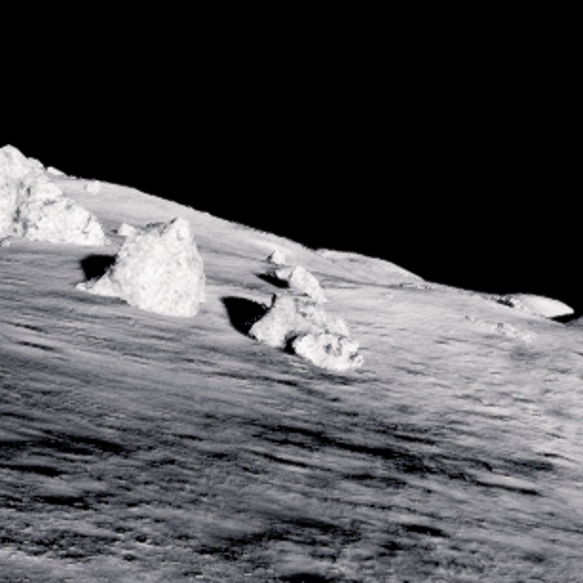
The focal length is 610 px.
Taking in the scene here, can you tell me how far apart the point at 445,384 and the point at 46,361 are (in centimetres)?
2013

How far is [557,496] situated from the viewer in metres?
15.9

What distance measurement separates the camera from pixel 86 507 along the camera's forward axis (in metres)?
8.04

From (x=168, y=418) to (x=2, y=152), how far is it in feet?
159

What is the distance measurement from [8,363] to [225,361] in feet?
29.1

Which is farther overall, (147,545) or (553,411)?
(553,411)

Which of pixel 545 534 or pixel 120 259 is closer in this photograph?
pixel 545 534

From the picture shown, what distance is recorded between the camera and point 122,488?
354 inches

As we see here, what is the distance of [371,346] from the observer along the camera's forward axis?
34.3 m

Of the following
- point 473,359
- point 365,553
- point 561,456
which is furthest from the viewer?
point 473,359

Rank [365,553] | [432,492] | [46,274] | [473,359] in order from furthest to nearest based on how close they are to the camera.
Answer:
[473,359], [46,274], [432,492], [365,553]

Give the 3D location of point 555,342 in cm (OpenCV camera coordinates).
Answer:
(2119, 420, 4636)

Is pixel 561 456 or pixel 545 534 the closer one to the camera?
pixel 545 534

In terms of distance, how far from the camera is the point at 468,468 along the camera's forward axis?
1659 centimetres

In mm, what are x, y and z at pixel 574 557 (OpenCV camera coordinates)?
(5423, 5111, 10941)

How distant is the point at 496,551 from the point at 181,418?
24.2 feet

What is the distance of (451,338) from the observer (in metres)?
40.7

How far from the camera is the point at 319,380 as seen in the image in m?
23.9

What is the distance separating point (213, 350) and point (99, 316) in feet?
16.8

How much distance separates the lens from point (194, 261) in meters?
31.6

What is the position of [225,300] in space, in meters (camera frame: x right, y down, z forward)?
(-3.76, 0.67, 36.82)

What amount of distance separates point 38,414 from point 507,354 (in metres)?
34.4

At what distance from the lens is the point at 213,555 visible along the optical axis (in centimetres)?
751
